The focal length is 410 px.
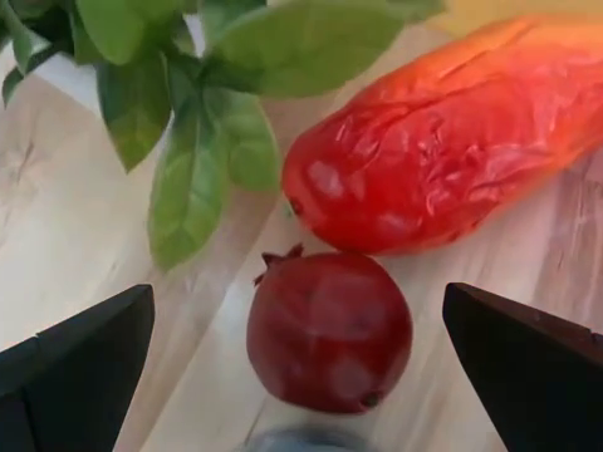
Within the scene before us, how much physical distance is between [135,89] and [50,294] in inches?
4.43

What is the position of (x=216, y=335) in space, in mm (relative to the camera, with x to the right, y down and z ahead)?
(-30, 38, 140)

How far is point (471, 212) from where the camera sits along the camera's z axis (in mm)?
113

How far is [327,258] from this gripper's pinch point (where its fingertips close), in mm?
14

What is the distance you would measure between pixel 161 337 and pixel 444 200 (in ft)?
0.33

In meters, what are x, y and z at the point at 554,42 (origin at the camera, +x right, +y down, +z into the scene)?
(0.070, -0.051, 0.119)

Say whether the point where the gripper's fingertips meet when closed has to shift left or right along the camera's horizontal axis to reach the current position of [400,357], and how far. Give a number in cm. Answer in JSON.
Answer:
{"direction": "right", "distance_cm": 2.5}

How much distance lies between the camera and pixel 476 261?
151 mm

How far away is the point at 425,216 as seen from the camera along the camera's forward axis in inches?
4.34

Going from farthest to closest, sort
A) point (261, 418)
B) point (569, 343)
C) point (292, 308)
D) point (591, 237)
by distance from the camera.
1. point (591, 237)
2. point (261, 418)
3. point (292, 308)
4. point (569, 343)

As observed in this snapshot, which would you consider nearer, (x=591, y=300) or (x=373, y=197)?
(x=373, y=197)

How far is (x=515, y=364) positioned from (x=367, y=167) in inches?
2.21

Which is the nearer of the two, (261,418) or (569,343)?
(569,343)

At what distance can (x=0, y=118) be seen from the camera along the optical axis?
161 millimetres

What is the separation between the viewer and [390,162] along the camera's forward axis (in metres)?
0.11

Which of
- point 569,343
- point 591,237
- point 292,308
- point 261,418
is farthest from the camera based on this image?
point 591,237

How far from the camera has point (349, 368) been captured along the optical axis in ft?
0.34

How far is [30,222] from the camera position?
0.15 metres

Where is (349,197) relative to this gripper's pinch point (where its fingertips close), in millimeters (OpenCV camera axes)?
(12, -28, 2)

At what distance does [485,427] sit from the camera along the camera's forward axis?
5.32 inches

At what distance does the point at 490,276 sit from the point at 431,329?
0.03m

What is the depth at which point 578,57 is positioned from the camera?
0.389 ft

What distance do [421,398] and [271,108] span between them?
0.397ft

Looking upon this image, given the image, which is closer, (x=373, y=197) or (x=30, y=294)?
(x=373, y=197)

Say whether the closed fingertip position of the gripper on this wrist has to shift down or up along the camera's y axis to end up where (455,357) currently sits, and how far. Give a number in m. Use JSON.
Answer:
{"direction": "down", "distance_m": 0.024}

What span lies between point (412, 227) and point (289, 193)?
0.04 m

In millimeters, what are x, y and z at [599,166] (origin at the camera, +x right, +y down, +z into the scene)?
(113, -23, 163)
